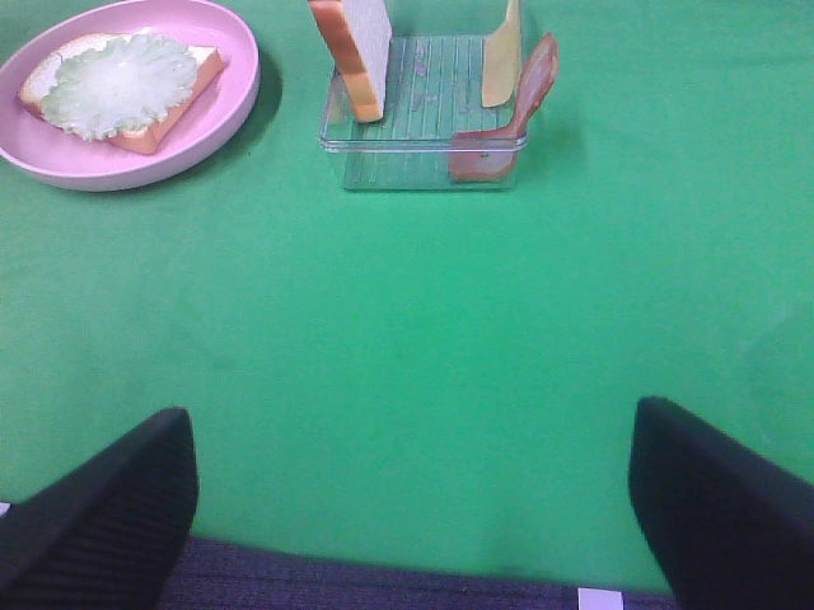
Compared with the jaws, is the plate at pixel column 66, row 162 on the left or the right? Left for the plate.
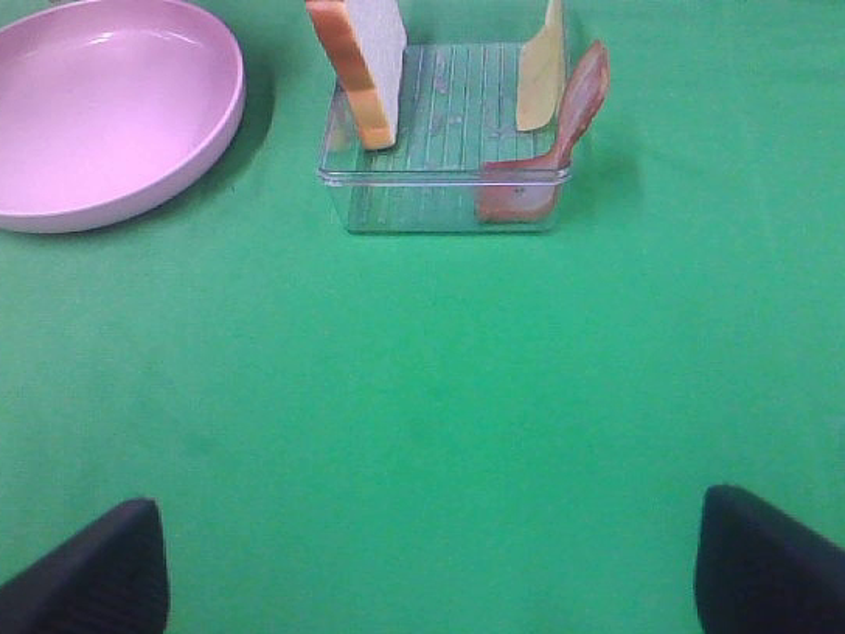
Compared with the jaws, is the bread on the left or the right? Left for the bread.
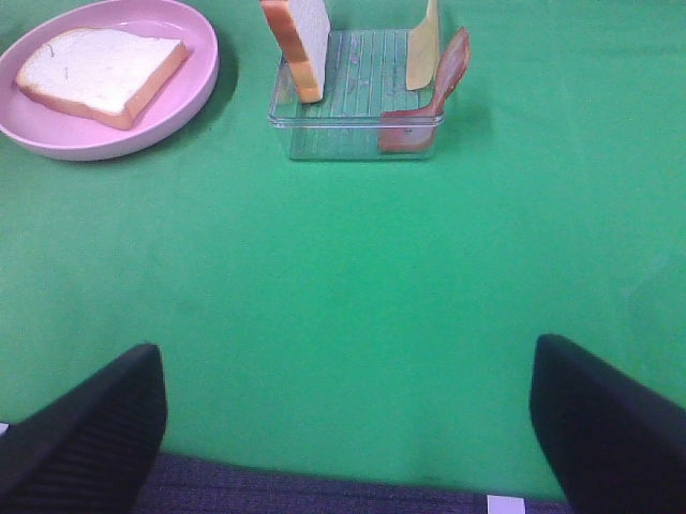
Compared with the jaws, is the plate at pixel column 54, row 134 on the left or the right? Left for the plate.
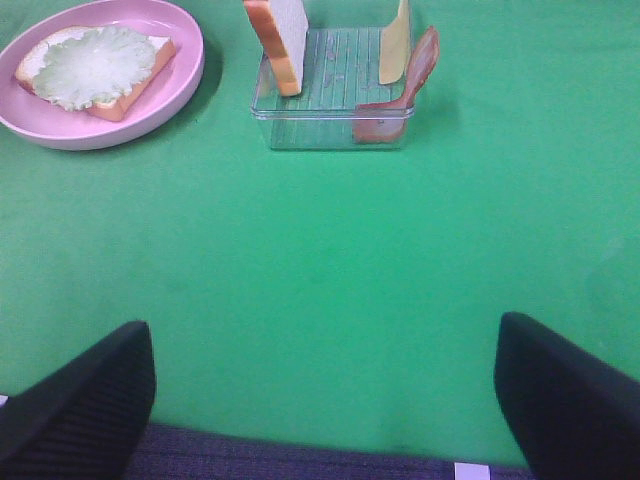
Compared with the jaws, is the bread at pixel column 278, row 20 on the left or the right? Left for the bread at pixel column 278, row 20.
